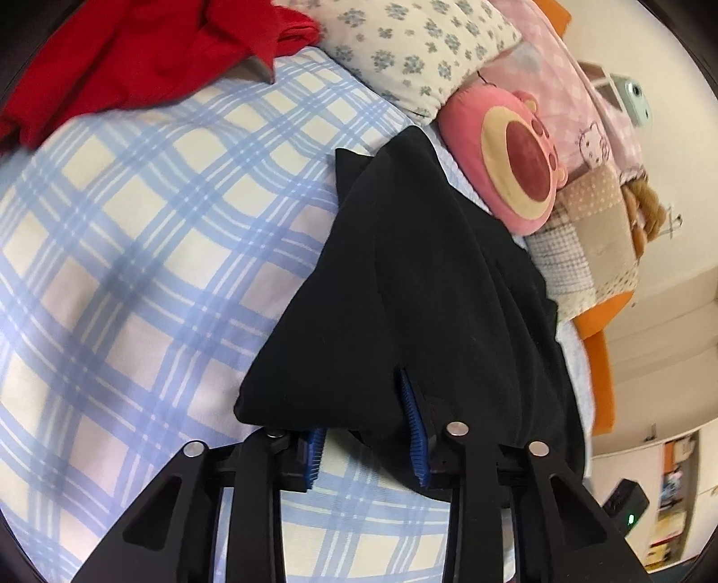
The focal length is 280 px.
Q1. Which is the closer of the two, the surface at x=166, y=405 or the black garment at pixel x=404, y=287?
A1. Pretty sure it's the surface at x=166, y=405.

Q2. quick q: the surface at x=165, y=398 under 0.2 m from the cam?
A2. Yes

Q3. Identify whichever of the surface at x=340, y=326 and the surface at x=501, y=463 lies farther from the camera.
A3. the surface at x=340, y=326

